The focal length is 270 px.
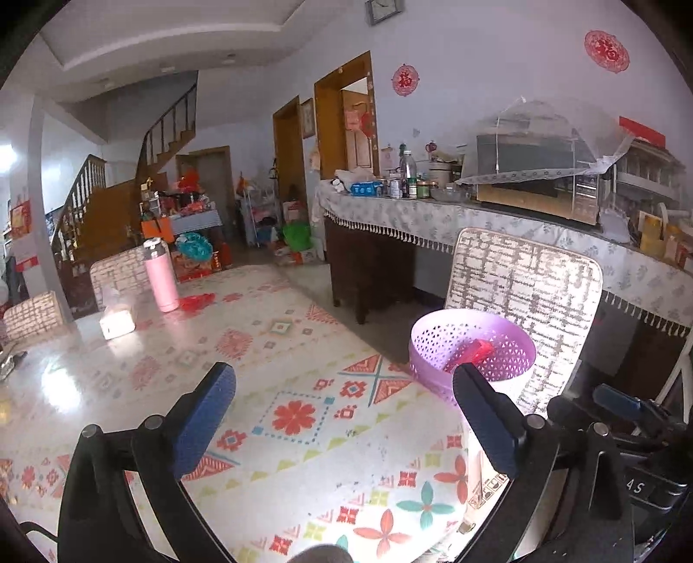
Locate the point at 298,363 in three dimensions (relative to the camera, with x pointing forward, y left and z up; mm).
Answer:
(389, 70, -113)

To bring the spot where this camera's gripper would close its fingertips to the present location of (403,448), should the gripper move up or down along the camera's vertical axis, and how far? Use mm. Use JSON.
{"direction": "down", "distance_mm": 134}

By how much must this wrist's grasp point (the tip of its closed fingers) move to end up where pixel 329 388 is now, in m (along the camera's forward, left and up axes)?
(0.207, 0.020, -0.098)

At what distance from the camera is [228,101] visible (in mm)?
3413

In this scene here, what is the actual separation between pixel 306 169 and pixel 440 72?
6.917ft

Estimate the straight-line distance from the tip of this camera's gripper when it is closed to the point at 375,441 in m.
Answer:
0.182

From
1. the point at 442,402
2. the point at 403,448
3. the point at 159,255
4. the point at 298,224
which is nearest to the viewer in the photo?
the point at 403,448

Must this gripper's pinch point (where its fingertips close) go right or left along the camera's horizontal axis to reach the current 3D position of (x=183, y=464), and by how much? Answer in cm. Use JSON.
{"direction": "left", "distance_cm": 4.9}

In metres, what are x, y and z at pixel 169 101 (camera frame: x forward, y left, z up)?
(3.239, 3.304, 3.503)

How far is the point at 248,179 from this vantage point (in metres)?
4.527

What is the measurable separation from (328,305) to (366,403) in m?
1.877

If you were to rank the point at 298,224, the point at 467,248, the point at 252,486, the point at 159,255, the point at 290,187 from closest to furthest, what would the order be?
the point at 252,486
the point at 159,255
the point at 467,248
the point at 298,224
the point at 290,187

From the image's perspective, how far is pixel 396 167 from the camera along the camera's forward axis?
1851 millimetres

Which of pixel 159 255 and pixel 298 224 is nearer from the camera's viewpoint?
pixel 159 255

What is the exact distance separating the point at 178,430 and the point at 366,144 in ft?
10.854

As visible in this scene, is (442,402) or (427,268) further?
(427,268)

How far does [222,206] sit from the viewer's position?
4.433 m

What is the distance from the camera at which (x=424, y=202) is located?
1097mm

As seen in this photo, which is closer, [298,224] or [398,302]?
[398,302]

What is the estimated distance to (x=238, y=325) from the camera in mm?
499

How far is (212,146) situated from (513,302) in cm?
521.8

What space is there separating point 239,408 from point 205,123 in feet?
17.168

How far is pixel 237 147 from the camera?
165.26 inches

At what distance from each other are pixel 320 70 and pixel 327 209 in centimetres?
193.1

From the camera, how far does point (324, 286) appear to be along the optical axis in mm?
2571

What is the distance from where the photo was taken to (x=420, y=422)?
0.270 metres

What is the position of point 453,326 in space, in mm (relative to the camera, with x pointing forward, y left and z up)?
(474, -206, -72)
